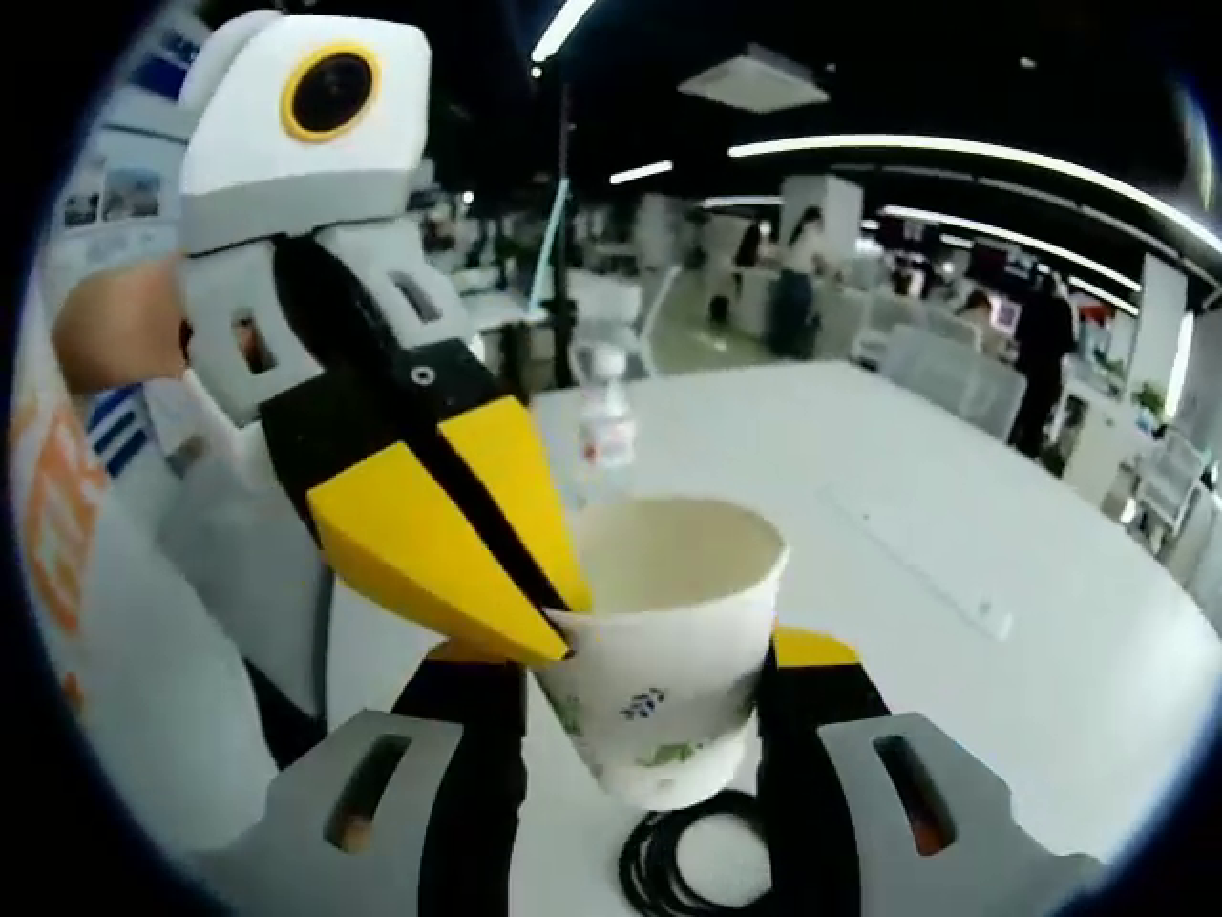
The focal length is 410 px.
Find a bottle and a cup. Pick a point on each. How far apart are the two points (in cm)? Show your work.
Bottle: pixel (604, 425), depth ≈ 38.5 cm
Cup: pixel (652, 698), depth ≈ 6.9 cm
Offset in the image plane ≈ 7.7 cm
Depth offset = 38.5 − 6.9 = 31.6 cm
Straight-line distance = √(offset in the image plane² + depth offset²) = √(7.7² + 31.6²) = 32.5 cm
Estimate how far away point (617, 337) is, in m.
1.916
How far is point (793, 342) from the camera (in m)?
3.458
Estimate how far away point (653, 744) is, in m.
0.074
